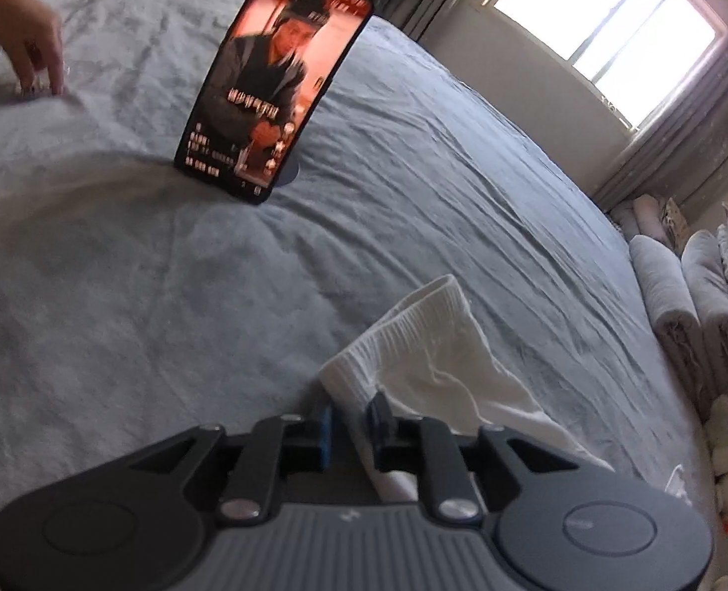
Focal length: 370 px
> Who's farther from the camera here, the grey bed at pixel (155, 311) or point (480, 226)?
point (480, 226)
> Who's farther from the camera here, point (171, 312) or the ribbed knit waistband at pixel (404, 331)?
ribbed knit waistband at pixel (404, 331)
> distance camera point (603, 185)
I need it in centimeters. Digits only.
198.7
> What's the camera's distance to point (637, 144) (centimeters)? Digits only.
174.6
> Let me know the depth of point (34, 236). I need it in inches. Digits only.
5.1
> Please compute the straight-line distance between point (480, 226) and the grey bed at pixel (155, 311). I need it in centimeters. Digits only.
36.4
